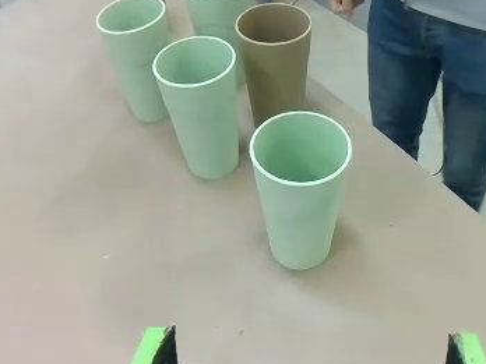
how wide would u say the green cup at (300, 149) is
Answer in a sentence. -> To fit around the green cup at (300, 149), the fingers should spread 72 mm.
